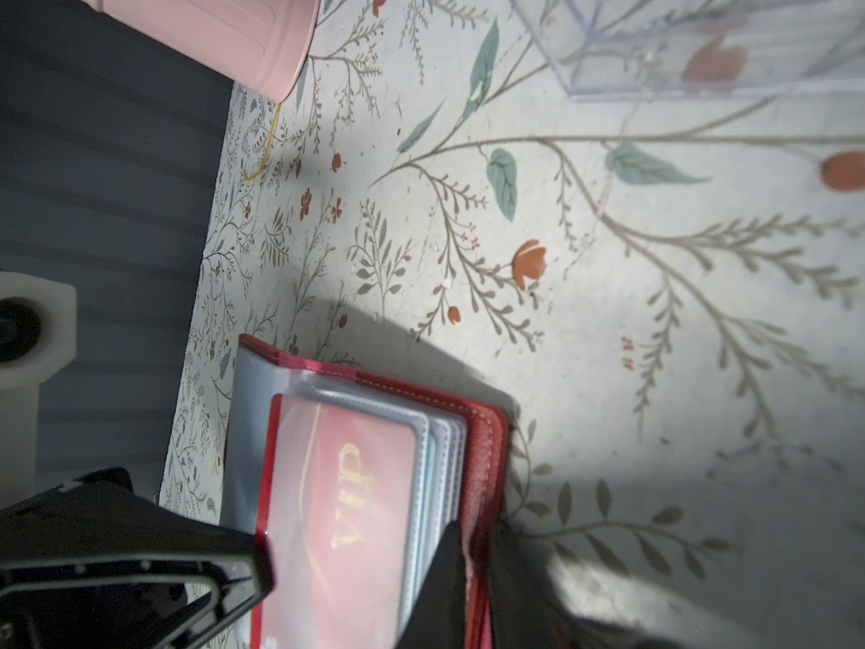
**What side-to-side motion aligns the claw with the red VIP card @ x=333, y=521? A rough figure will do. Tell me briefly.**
42 mm left.

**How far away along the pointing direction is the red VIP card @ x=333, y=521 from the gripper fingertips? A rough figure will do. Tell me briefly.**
8 mm along the approach axis.

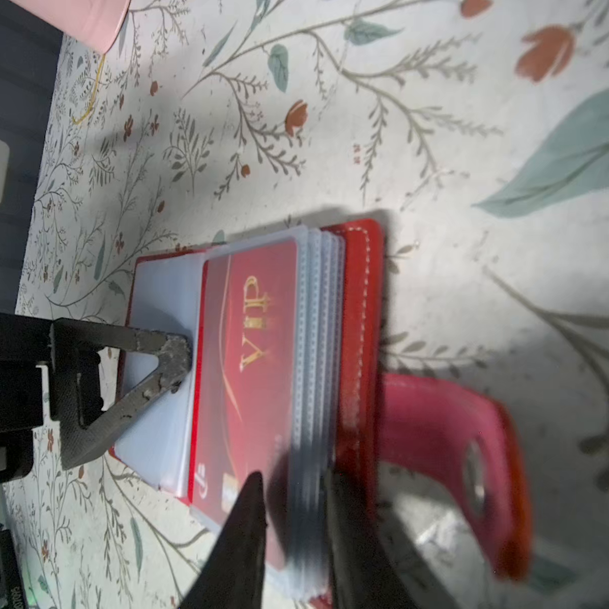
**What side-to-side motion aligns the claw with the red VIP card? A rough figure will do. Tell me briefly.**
18 mm left.

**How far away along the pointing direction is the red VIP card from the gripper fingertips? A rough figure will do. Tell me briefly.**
11 mm along the approach axis.

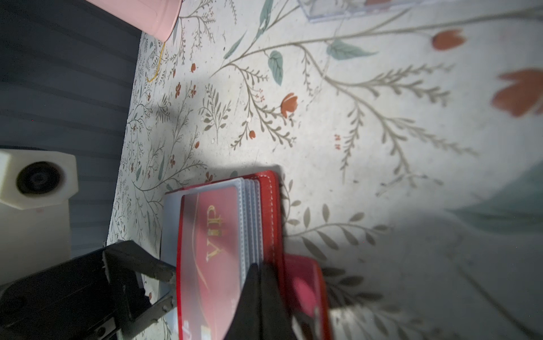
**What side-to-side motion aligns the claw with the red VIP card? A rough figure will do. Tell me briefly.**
31 mm left.

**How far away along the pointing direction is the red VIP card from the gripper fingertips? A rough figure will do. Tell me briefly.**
9 mm along the approach axis.

